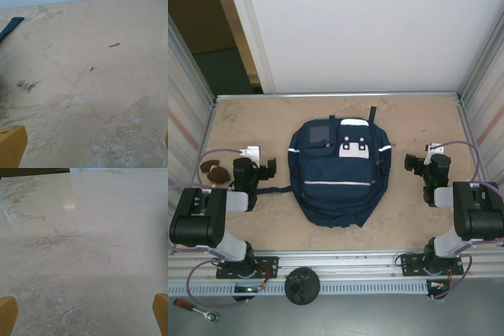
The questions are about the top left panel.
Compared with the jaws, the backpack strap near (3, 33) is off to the left.
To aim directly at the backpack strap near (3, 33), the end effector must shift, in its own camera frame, up.
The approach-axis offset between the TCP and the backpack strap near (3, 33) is 224 mm.
